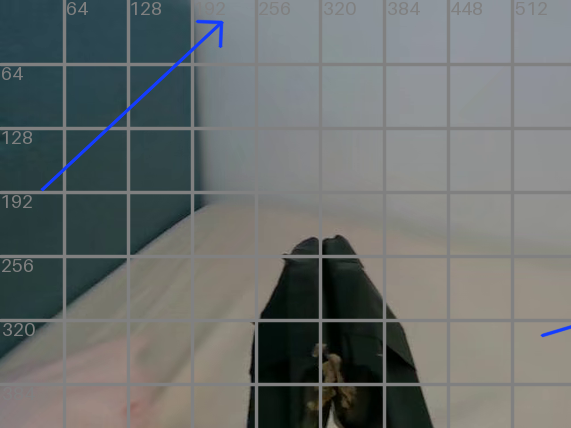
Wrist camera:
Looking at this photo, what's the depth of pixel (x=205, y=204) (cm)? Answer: The depth is 91.0 cm.
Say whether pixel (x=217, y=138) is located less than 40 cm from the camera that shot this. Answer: No.
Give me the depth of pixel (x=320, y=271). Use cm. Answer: Somewhere near 8.5 cm.
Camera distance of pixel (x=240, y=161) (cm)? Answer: Somewhere near 85.2 cm.
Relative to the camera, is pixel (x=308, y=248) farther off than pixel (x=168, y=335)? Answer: No.
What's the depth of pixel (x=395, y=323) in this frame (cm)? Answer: Close to 7.4 cm.
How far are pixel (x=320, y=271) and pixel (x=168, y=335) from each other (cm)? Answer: I'd say 49.7 cm.
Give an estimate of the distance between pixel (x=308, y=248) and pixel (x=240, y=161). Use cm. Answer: roughly 77.5 cm
